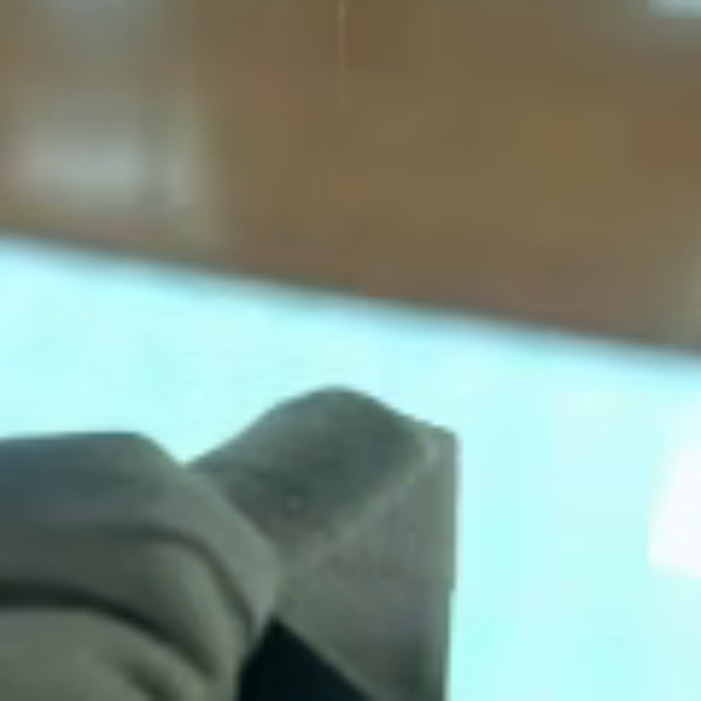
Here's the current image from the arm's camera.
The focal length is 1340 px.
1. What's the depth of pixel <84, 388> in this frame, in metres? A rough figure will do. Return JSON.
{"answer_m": 0.87}
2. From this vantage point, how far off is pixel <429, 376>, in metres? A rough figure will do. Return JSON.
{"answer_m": 0.89}
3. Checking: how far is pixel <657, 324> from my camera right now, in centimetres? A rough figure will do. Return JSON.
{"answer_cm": 97}
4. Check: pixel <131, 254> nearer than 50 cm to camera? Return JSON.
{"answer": false}
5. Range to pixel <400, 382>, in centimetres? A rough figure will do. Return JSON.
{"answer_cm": 89}
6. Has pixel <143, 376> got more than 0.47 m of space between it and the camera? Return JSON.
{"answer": true}
